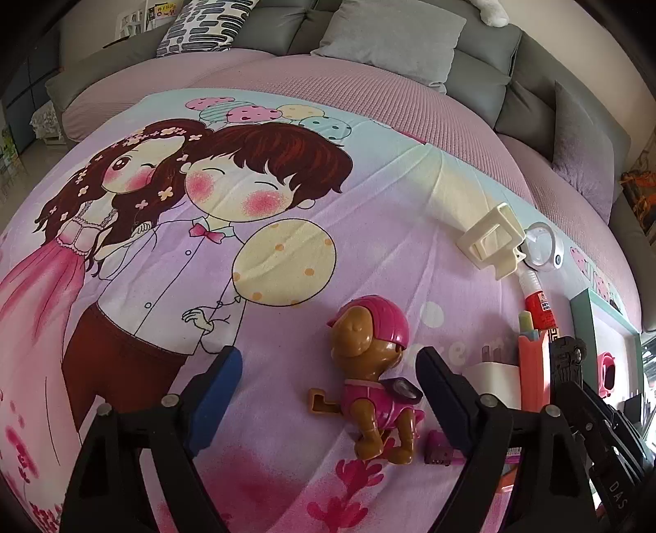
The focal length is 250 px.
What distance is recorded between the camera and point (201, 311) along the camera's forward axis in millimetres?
127

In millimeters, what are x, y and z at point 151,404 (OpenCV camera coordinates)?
(-89, 62, 95)

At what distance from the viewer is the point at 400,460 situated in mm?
90

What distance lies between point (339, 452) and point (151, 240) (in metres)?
0.173

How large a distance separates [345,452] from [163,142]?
0.293m

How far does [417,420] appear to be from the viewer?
107 millimetres

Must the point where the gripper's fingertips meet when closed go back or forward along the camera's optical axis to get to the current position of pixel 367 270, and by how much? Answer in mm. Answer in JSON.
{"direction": "forward", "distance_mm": 28}

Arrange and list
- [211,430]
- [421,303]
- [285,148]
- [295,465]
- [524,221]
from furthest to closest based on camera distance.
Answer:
1. [524,221]
2. [285,148]
3. [421,303]
4. [295,465]
5. [211,430]

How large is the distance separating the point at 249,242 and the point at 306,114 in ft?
0.667

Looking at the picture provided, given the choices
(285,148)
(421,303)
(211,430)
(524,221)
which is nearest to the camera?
(211,430)

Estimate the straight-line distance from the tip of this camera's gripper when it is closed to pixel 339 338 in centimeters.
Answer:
3.2

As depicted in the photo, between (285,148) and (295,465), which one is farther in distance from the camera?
(285,148)

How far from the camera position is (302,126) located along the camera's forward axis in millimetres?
231

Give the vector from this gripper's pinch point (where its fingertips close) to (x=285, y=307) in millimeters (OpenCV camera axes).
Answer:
(-23, -21, 8)

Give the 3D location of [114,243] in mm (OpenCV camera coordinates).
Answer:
(-154, -28, 132)

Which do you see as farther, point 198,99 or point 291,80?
point 291,80

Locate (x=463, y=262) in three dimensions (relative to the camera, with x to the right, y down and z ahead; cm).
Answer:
(10.9, -1.6, 18.0)

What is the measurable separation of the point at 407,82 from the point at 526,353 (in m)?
0.655

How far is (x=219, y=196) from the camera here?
0.166 metres

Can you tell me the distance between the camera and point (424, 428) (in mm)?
115

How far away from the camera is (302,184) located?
183 millimetres

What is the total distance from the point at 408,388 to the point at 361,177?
170mm

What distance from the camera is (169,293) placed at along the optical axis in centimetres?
12.7

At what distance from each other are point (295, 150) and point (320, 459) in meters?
0.232

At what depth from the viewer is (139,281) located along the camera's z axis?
12.6 centimetres

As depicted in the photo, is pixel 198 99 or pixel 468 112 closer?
pixel 198 99

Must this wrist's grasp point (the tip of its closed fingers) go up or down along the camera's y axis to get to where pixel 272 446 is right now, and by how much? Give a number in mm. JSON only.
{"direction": "down", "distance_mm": 43}
